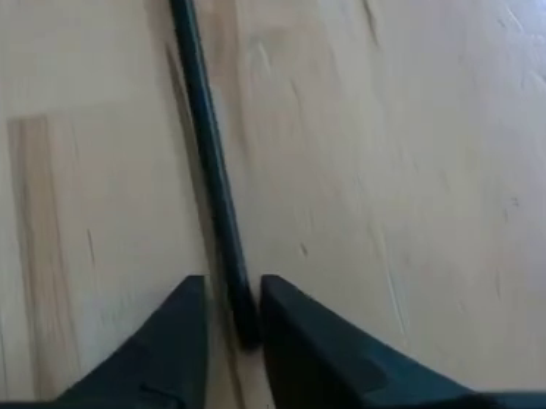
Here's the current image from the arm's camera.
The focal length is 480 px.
(1) Say the depth of the surface at (x=201, y=25). I need it in meters. Number only.
Solution: 0.111
(2) The surface at (x=407, y=374) and the surface at (x=392, y=239): which of them is farther from the lens?
Solution: surface at (x=392, y=239)
(3) Please report the distance between the lens and the surface at (x=144, y=159). I need it in meters. Number only.
Solution: 0.101
(4) dist the surface at (x=426, y=386) to the surface at (x=242, y=210)? I need it in meters. Number only.
Solution: 0.051
(5) Estimate the camera's range to the surface at (x=426, y=386). I need it in meters. Number only.
Solution: 0.064
(6) Looking at this photo, what's the depth of the surface at (x=505, y=167)? I need it in meters. Number only.
Solution: 0.114
(7) How far is the surface at (x=242, y=210) from me, looking through this camera? I need it in meters. Number only.
Solution: 0.102
